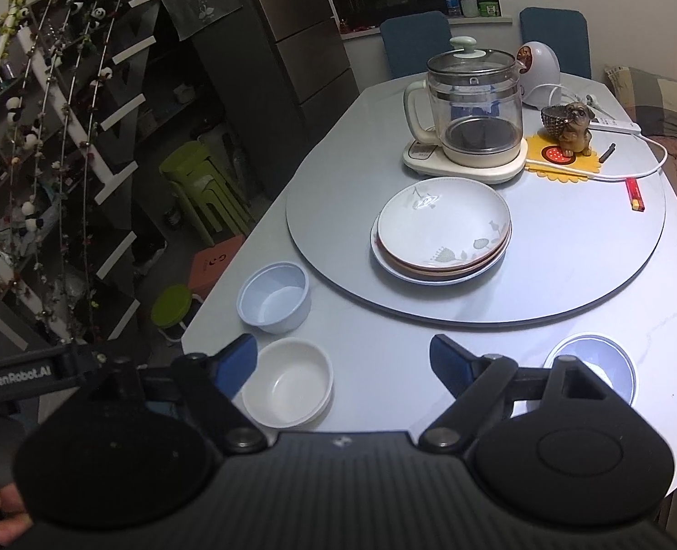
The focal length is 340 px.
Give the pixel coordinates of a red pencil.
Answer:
[635,194]

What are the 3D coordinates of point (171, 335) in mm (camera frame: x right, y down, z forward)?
(-842, 315, 1546)

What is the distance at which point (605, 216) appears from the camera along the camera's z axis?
0.40m

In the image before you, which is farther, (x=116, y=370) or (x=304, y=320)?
(x=304, y=320)

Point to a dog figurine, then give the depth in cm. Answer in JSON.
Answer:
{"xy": [573, 127], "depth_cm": 45.8}

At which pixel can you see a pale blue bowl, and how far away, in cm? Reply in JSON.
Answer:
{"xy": [274, 297], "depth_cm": 54.6}

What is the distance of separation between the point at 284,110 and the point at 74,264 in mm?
1219

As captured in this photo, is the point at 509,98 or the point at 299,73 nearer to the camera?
the point at 509,98

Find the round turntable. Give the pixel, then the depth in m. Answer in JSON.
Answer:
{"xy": [566, 259], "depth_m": 0.383}

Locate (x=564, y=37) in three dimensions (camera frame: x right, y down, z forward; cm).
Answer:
(108.3, -111.6, 103.6)

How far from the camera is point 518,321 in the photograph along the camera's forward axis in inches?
14.19

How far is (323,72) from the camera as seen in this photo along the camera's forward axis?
1.54m

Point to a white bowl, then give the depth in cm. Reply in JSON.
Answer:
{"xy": [289, 382], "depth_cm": 42.8}

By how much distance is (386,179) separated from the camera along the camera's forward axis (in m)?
0.63

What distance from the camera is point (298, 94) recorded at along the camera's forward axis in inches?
56.65

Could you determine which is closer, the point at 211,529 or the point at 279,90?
the point at 211,529

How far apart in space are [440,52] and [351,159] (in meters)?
1.18

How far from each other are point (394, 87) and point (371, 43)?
0.86 meters

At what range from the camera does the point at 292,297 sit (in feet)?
1.74

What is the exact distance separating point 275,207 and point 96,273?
0.92m

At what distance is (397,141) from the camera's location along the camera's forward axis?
71.8 cm

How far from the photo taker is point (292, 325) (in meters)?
0.48
